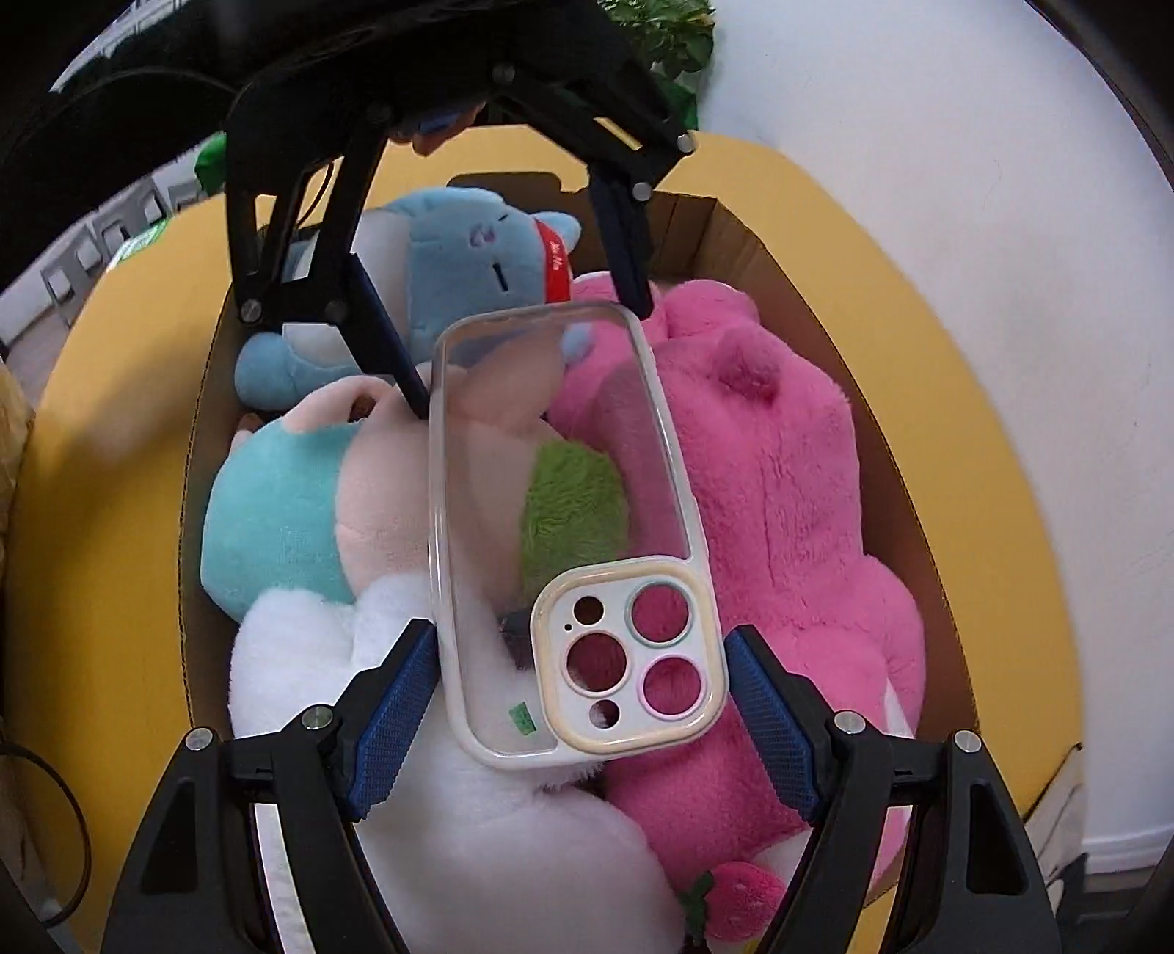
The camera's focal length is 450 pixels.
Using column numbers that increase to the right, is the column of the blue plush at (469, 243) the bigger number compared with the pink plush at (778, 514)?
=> No.
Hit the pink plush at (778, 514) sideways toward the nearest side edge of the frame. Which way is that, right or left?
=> Right.
